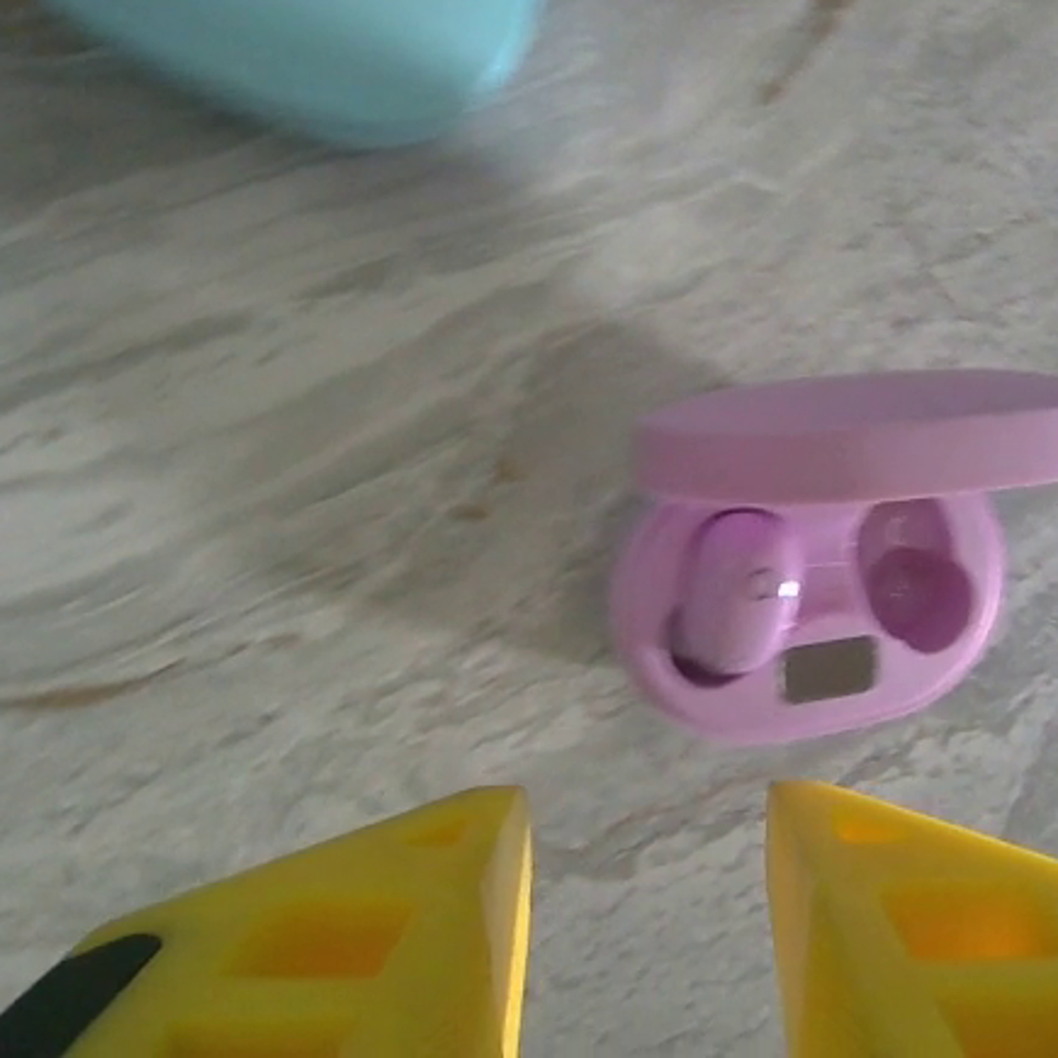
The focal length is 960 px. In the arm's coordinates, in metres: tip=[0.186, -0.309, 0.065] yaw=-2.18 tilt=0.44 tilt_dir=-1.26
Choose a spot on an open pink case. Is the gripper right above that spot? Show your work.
Open pink case: pixel (811, 665)
Going straight down, the gripper lands at: (548, 679)
Error right in the image ≈ 0.034 m
Error up in the image ≈ 0.004 m
Image right, in the arm's axes = (cos(yaw), sin(yaw)) = (cos(-2.18), sin(-2.18)) = (-0.572, -0.820)
Image up, in the arm's axes = (-sin(yaw), cos(yaw)) = (0.820, -0.572)
Move = error right × image right + error up × image up = 0.034 × (-0.572, -0.820) + 0.004 × (0.820, -0.572) = (-0.016, -0.030) m
New position = tip + move = (0.186, -0.309) + (-0.016, -0.030) = (0.170, -0.339) m
Length of the move = √((-0.016)² + (-0.030)²) = 0.034 m
Lined up (within 0.02 m)? 0.034 ≥ 0.02, so no
